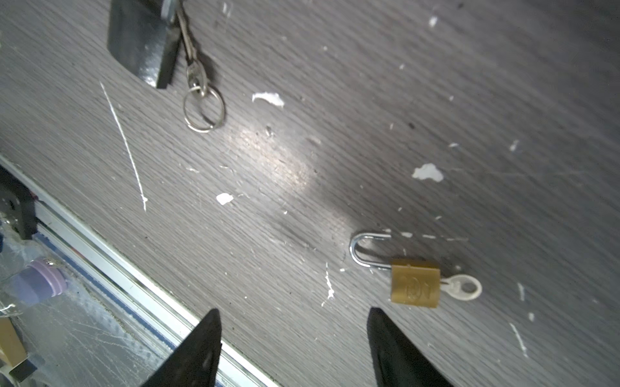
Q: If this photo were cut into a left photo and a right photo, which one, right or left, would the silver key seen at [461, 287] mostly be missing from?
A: Left
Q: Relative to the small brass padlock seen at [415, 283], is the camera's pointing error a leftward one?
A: Yes
